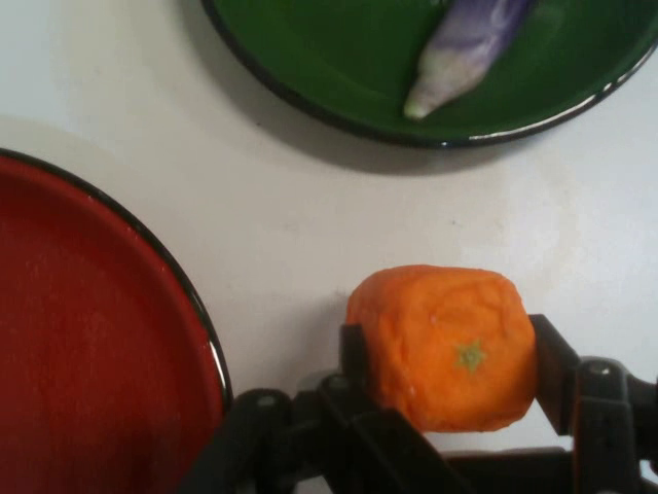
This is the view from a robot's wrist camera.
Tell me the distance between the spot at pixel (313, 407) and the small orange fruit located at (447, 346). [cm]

roughly 4 cm

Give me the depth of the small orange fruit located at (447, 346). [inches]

Somewhere near 6 in.

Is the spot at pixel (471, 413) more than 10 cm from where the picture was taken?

yes

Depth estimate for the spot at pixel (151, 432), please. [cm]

About 26 cm from the camera.

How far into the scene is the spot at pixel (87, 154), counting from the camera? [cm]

Looks like 28 cm.

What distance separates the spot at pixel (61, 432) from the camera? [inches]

About 10 in from the camera.

